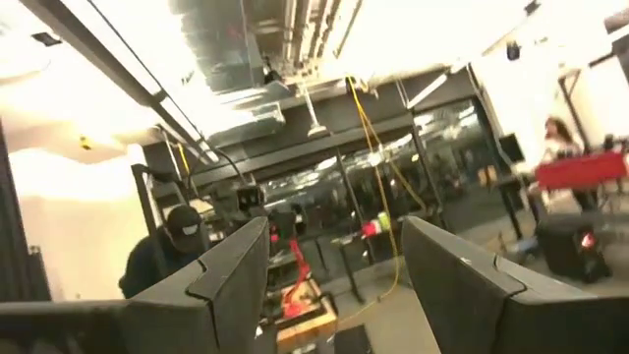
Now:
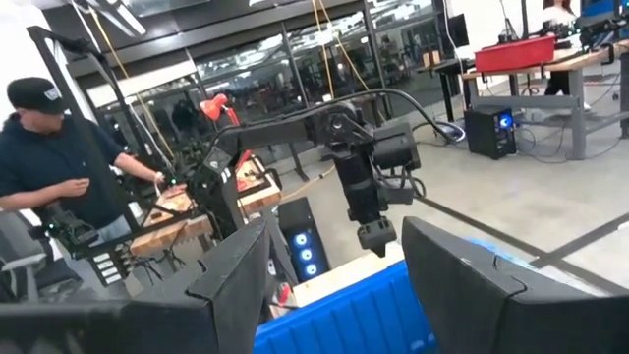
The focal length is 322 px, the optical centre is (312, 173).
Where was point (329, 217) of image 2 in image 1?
[389, 350]
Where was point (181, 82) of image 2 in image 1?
hidden
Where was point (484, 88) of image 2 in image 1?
[549, 202]
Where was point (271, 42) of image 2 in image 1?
[326, 164]
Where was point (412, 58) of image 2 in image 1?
[466, 174]
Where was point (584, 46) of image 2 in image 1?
out of view
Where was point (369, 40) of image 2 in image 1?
[420, 159]
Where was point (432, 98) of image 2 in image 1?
[495, 214]
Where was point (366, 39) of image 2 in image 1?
[416, 158]
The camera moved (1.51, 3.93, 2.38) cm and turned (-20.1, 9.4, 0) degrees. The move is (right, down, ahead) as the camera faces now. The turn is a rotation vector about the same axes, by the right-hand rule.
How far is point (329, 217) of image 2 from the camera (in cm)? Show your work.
Match in image 1: (389, 350)
Lens distortion: small
Without the rotation = (389, 350) rotated by (20.1, -9.4, 0) degrees = (329, 220)
Disparity in y = 220 - 217 = 3 px, too small to triangulate
Estimated depth ~ 312.8 cm
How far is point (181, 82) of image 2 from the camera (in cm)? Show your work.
Match in image 1: hidden, so can't triangulate
Estimated depth ~ 464.0 cm
